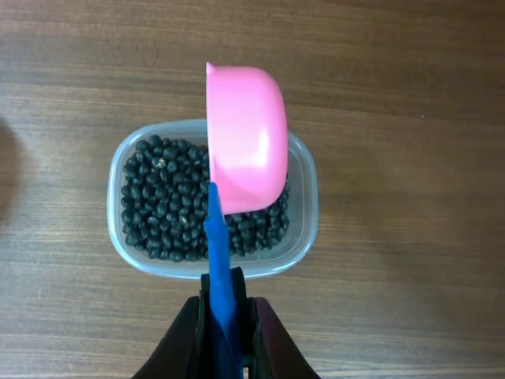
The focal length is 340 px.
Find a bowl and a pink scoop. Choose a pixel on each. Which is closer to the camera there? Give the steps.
Bowl: at (261, 263), depth: about 26.1 cm
Pink scoop: at (247, 133), depth: about 13.7 cm
Depths: 13.7 < 26.1
Closer to the camera: pink scoop
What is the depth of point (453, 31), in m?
0.375
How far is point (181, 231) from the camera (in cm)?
26.5
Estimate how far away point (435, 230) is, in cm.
34.8
